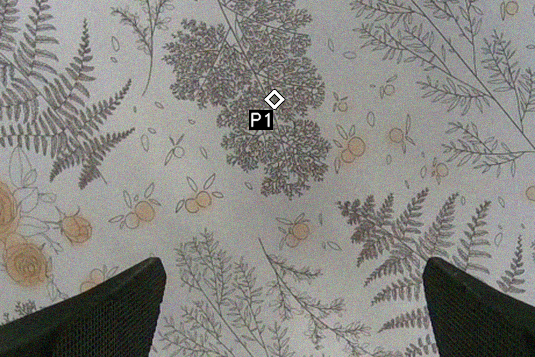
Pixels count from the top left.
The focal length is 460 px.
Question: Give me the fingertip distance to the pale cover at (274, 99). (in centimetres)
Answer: 14.4 centimeters

